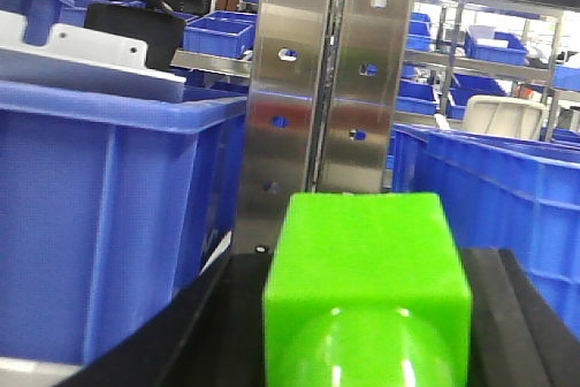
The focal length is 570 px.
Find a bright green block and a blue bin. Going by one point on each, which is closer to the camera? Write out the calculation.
Bright green block: pixel (366, 298), depth ≈ 8.1 cm
Blue bin: pixel (119, 195), depth ≈ 30.5 cm
Comparison: 8.1 < 30.5
Closer: bright green block
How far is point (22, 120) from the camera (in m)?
0.291
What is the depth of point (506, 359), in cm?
7.7
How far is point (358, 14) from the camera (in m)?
0.382
